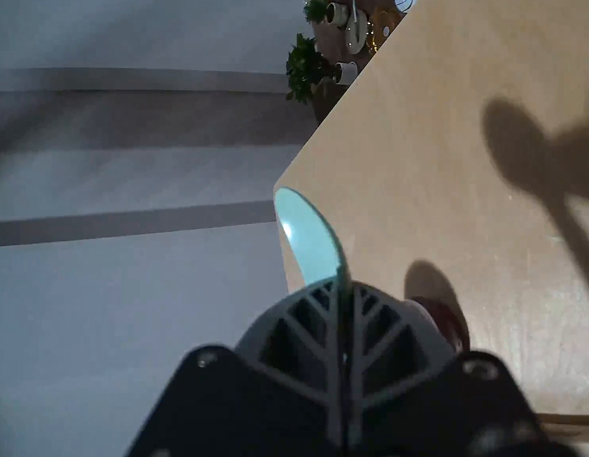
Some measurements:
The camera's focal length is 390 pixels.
### Let me know the depth of the surface at (258, 174).
198.8 centimeters

### How far does the camera sit from the surface at (216, 208)?
188.2 centimeters

### Pick the farther one: the surface at (370, 277) or the surface at (426, 378).
the surface at (370, 277)

### How much more distant from the viewpoint is the surface at (424, 21) than the surface at (555, 45)?
7.9 centimeters

### Distance between the surface at (555, 45) and the surface at (424, 21) please
10.1 centimeters

### What's the distance from my viewpoint to the surface at (296, 153)?
208.4 centimeters

